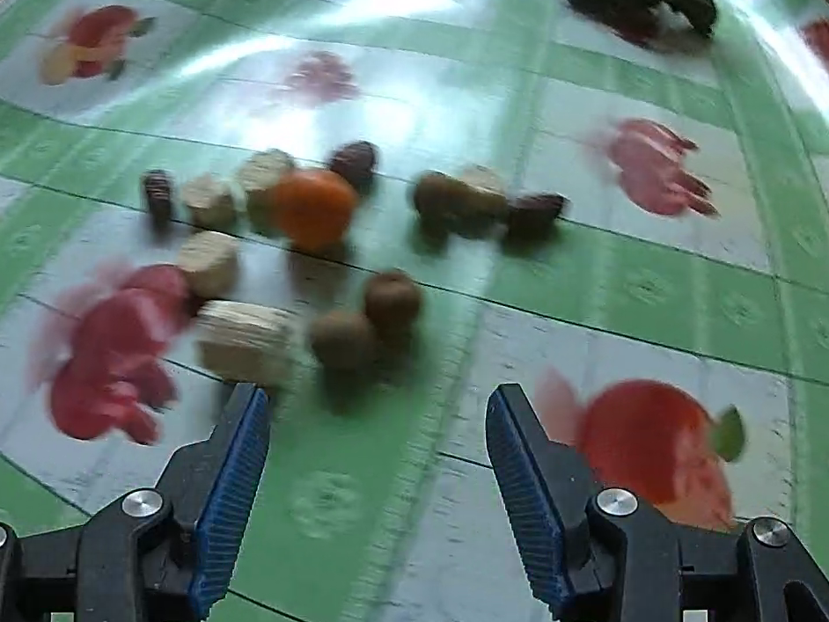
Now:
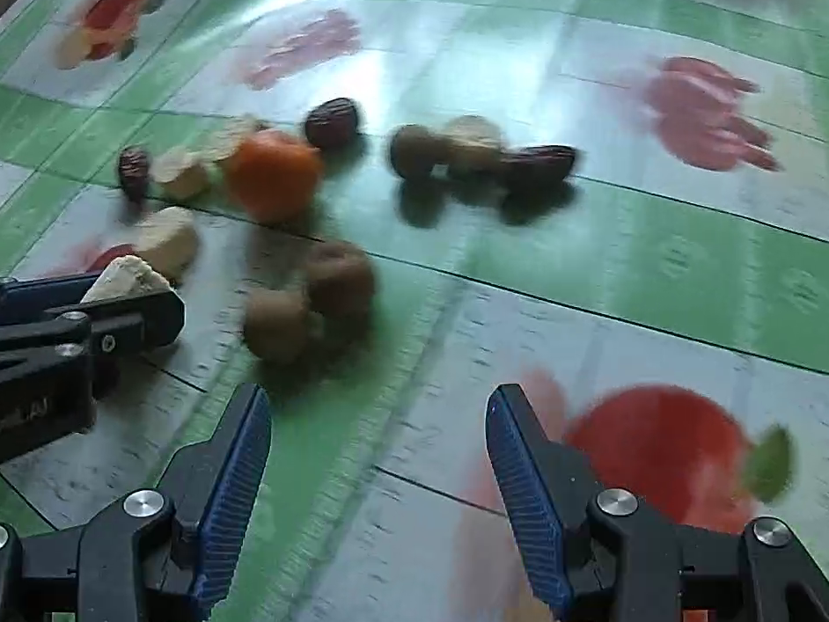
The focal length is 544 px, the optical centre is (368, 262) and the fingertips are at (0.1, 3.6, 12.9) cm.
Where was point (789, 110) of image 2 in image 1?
[724, 165]
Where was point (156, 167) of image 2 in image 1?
[179, 191]
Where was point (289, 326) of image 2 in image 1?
[357, 342]
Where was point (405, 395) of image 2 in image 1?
[453, 394]
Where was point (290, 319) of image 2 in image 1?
[357, 336]
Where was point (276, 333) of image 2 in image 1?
[344, 347]
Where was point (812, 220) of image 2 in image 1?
[745, 256]
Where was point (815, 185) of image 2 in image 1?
[746, 228]
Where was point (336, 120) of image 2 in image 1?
[358, 161]
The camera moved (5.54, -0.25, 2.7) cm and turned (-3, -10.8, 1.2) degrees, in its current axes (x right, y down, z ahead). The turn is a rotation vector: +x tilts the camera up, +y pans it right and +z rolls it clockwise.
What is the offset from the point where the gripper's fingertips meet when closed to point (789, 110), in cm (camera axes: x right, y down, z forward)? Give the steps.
Same point in image 1: (724, 165)
Lens distortion: too large to triangulate
Depth ~ 20.0 cm
Right of the camera ~ 20.7 cm
Down from the camera ~ -7.5 cm
Offset = (right, down, depth) - fingertips = (20.7, -7.5, 20.0) - (0.1, 3.6, 12.9) = (20.6, -11.1, 7.1) cm
Between the fingers? no
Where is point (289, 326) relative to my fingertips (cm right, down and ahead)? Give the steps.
Same point in image 1: (357, 342)
Lens distortion: small
Without the rotation = (357, 342) rotated by (3, 10.8, -1.2) degrees = (462, 313)
Disparity in x = 462 - 289 = 173 px
Pixels from centre = 462 - 368 = 94 px
Depth = (focal length * move right - pixels from centre * move ahead) / disparity = (544 * 5.54 - 94 * 2.7) / 173 = (3013.76 - 253.8) / 173 = 2759.96 / 173 = 16.0 cm
Right of the camera = (x - centre x) * depth / focal length = (289 - 368) * 16.0 / 544 = -2.3 cm
Down from the camera = (y - centre y) * depth / focal length = (326 - 262) * 16.0 / 544 = 1.9 cm
Offset = (right, down, depth) - fingertips = (-2.3, 1.9, 16.0) - (0.1, 3.6, 12.9) = (-2.4, -1.7, 3.1) cm
Between the fingers? no
